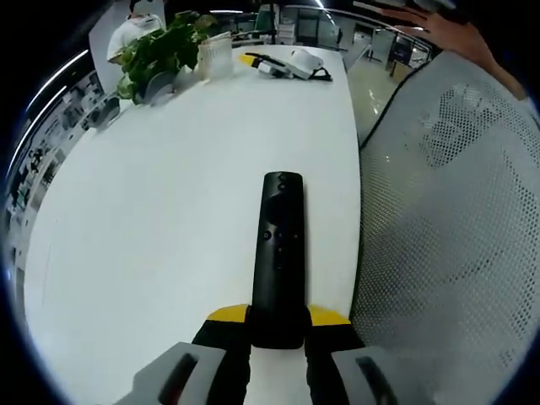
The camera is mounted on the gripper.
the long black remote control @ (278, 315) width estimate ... 0.03 m.
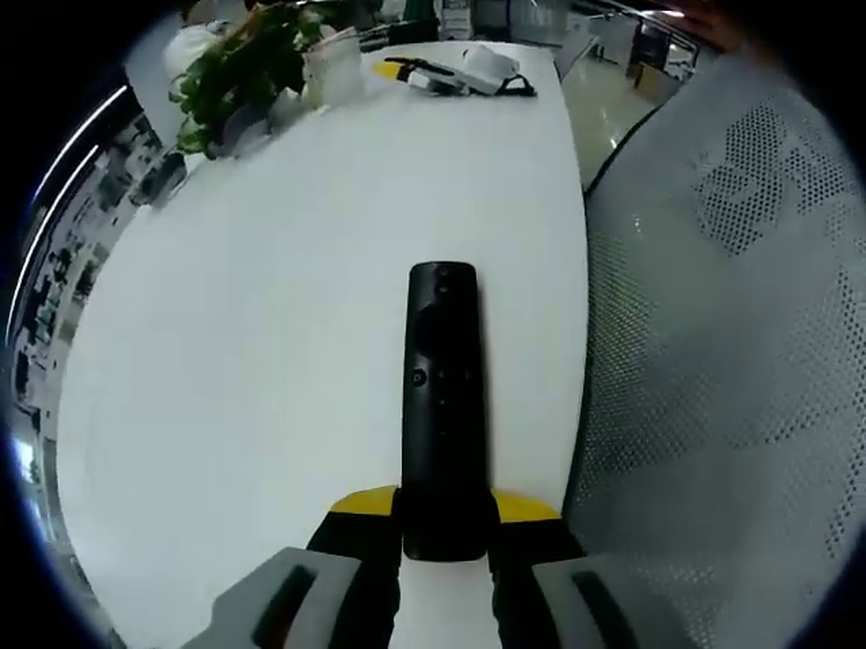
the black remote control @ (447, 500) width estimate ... 0.03 m.
